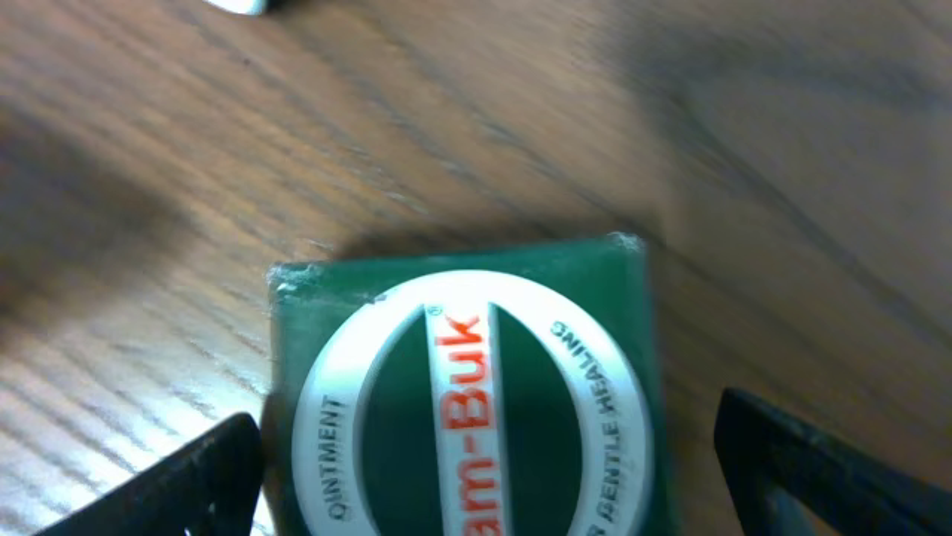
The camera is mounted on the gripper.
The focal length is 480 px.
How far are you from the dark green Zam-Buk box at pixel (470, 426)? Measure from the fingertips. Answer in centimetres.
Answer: 1.7cm
